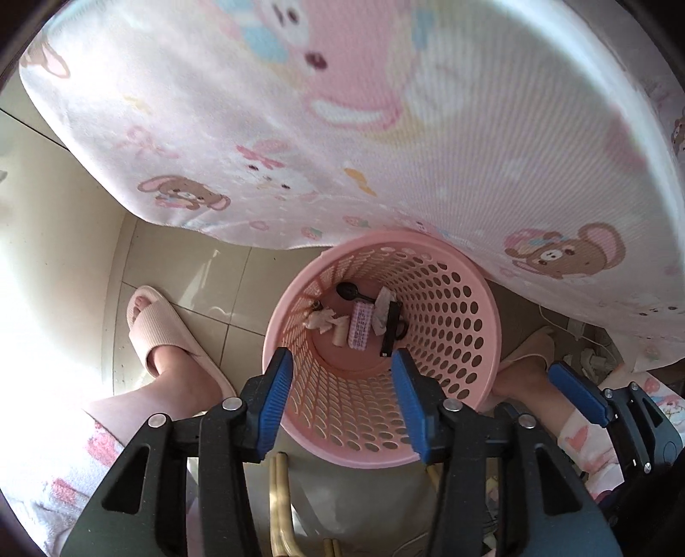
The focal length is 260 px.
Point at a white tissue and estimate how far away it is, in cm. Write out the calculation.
Pixel: (379, 320)
Opposite edges: (374, 333), (389, 289)
Apparent size = sqrt((389 - 374)^2 + (333 - 289)^2) = 46 px
Real size: about 7.7 cm
Distance = focal length * real size / apparent size = 260 * 7.7 / 46 = 43.5 cm
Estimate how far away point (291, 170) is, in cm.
13.6
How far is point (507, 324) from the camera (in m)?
0.480
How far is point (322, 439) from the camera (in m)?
0.235
